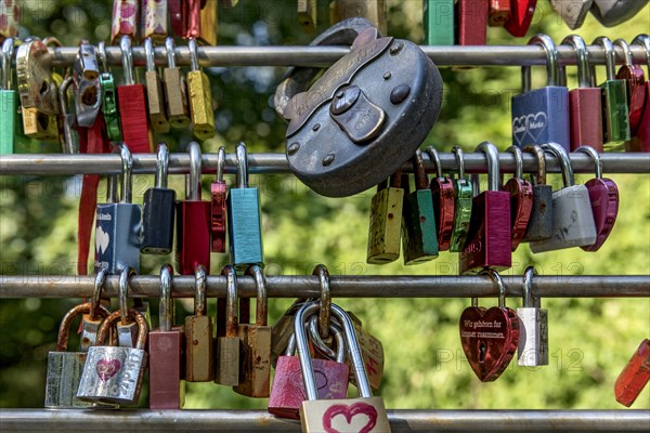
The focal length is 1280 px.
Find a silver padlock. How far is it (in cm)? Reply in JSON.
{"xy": [568, 210], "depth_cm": 74.7}
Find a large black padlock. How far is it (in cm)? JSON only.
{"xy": [358, 109], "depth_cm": 69.7}
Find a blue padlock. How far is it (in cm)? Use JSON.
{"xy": [118, 222], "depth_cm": 74.8}
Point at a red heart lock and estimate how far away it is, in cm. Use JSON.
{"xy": [489, 339], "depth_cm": 74.2}
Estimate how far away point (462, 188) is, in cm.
73.8
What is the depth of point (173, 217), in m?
0.751
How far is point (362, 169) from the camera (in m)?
0.685
